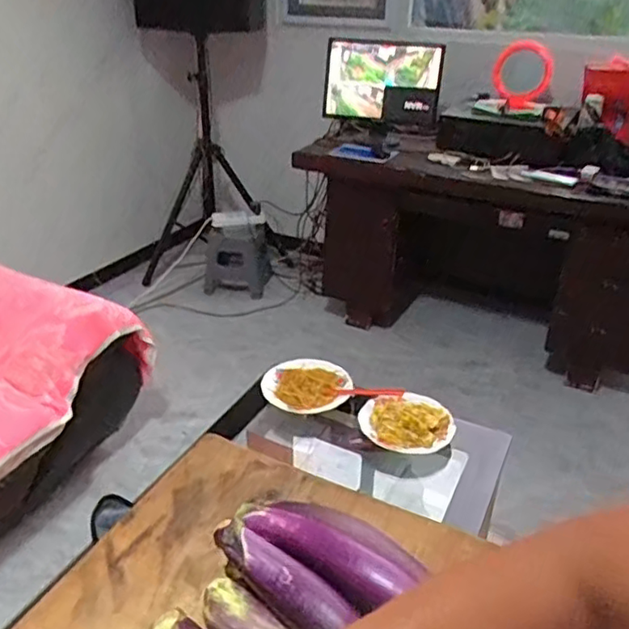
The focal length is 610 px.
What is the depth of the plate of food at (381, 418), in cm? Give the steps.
Edges: (358, 423), (455, 423)
Actual size: about 20.8 cm
Size in pixels = 455 - 358 = 97 px
Depth = focal length * actual size / size in pixels = 610 * 20.8 / 97 = 130.8 cm
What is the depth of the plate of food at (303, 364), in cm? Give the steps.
Edges: (259, 385), (354, 385)
Actual size: about 22.1 cm
Size in pixels = 354 - 259 = 95 px
Depth = focal length * actual size / size in pixels = 610 * 22.1 / 95 = 141.9 cm
